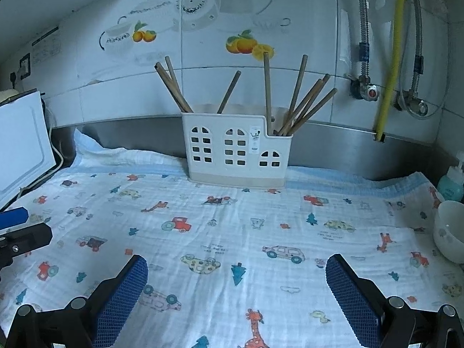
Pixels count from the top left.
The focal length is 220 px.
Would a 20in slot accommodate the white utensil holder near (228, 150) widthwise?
Yep.
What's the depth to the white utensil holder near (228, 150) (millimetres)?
382mm from the camera.
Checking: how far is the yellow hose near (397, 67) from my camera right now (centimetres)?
Somewhere near 31.1cm.
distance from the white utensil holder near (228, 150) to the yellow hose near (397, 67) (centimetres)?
roughly 40.2cm
